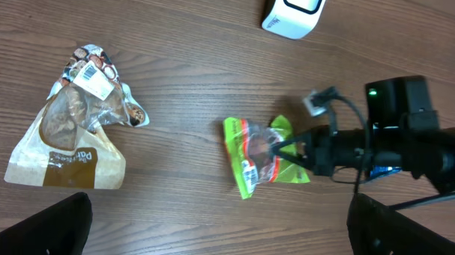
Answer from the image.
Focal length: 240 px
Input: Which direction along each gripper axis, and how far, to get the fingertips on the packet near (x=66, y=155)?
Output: Left: 214 mm, down: 123 mm and forward: 218 mm
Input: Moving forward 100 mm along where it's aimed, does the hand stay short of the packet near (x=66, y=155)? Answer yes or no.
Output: Yes
